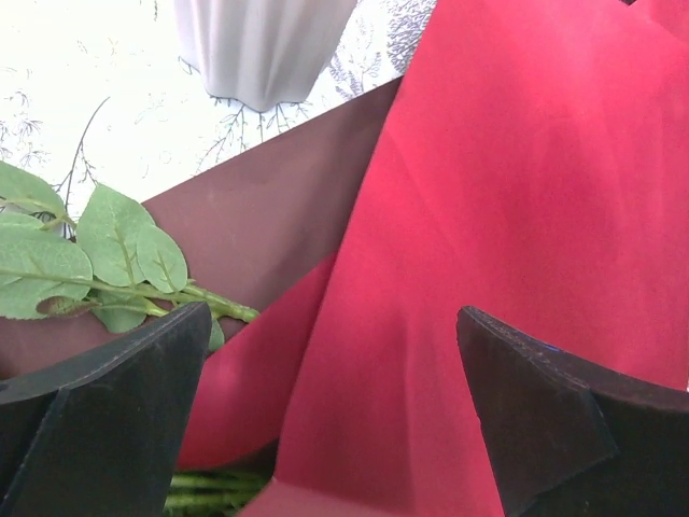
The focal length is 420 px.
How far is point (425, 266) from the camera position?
0.609 feet

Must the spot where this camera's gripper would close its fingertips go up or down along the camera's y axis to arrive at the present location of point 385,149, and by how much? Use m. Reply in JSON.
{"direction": "up", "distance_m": 0.069}

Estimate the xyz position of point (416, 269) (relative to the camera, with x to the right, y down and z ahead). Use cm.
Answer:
(3.5, 0.3, 18.3)

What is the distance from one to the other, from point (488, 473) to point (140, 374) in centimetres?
15.0

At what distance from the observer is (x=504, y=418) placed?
0.356 ft

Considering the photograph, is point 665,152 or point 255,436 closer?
point 255,436

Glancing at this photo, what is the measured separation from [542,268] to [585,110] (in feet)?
0.30

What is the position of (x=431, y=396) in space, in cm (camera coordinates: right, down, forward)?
(4.0, 5.6, 17.6)

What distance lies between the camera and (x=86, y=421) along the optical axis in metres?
0.08

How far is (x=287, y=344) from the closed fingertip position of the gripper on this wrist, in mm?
48

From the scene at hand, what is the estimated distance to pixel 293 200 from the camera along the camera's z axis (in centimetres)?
22.4

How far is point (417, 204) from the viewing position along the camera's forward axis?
19.0 centimetres

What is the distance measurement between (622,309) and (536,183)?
0.08m

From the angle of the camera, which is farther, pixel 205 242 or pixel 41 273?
pixel 205 242

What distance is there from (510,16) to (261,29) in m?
0.14

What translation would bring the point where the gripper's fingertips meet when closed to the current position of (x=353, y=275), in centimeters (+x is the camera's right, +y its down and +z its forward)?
(0.9, -1.3, 2.6)

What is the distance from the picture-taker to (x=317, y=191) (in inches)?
8.97

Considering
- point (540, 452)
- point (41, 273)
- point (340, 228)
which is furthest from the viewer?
point (340, 228)

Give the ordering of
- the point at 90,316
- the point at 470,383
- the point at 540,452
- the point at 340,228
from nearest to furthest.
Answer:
the point at 540,452, the point at 470,383, the point at 90,316, the point at 340,228

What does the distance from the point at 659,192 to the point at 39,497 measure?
29.9 cm

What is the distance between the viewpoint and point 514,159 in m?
0.21

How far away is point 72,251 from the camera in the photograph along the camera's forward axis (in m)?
0.17

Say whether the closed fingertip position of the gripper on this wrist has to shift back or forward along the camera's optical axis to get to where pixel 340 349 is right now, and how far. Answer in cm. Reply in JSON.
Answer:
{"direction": "forward", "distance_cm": 2.0}

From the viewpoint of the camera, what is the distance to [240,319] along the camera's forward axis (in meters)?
0.21

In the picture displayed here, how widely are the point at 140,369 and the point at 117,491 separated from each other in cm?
2.5

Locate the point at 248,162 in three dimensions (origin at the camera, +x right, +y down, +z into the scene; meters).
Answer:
(-0.046, -0.052, 0.219)

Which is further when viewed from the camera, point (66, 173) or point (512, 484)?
point (66, 173)
